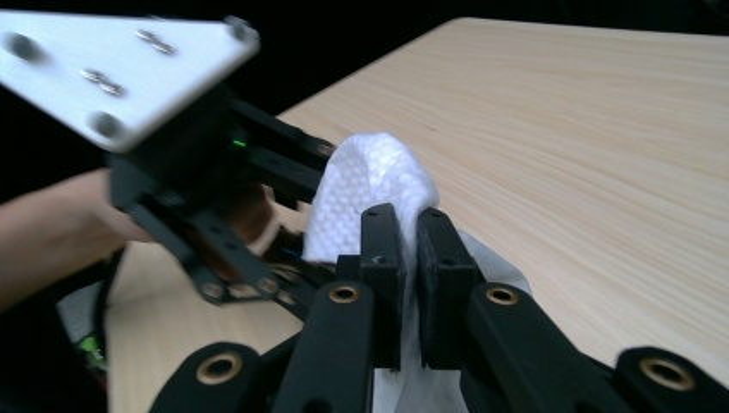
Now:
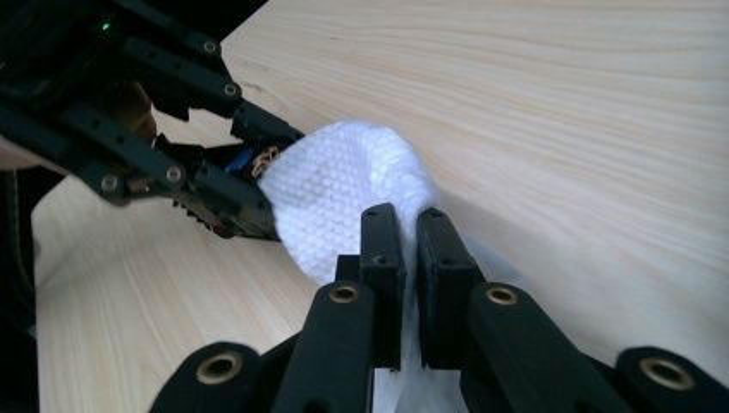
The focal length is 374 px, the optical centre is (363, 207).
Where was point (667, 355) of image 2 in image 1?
on the gripper
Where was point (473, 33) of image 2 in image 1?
[577, 163]
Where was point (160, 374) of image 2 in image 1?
out of view
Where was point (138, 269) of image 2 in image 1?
[223, 312]
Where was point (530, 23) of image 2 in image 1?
[635, 168]
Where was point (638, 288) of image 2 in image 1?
out of view
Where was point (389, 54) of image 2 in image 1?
[490, 160]
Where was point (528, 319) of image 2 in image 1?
on the gripper
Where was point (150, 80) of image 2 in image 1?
moved
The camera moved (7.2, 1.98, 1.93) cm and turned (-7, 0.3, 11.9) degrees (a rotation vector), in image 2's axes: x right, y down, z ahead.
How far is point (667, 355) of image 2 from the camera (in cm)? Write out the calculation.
In image 1: it moves with the camera, so can't triangulate
Estimated depth: about 5.5 cm
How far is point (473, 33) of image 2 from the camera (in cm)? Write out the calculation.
In image 1: (577, 163)
Lens distortion: small
With the camera's turn undone = (577, 163) rotated by (7, -0.3, -11.9) degrees = (562, 72)
Shift in x = 562 - 473 = 89 px
Pixels from centre = 562 - 363 = 199 px
Depth = (focal length * move right - pixels from centre * move ahead) / shift = (374 * 7.2 - 199 * 1.93) / 89 = (2692.8 - 384.07) / 89 = 2308.73 / 89 = 25.9 cm
